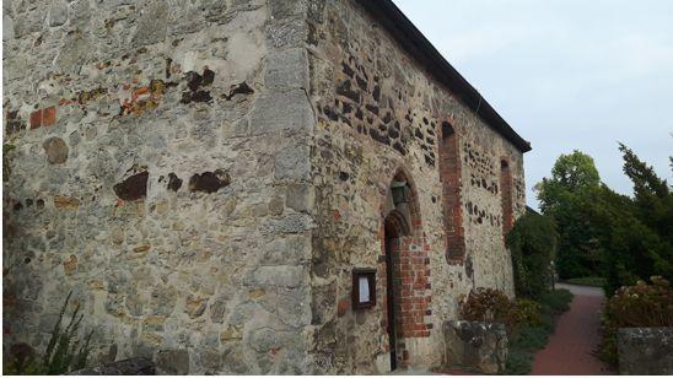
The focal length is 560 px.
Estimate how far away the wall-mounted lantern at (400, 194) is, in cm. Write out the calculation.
Opposite edges: (398, 181), (398, 205)
Physical size ≈ 29.9 cm
Size in pixels = 205 − 181 = 24 px
Depth = focal length × physical size ÷ size in pixels = 560 × 29.9 ÷ 24 = 697.7 cm
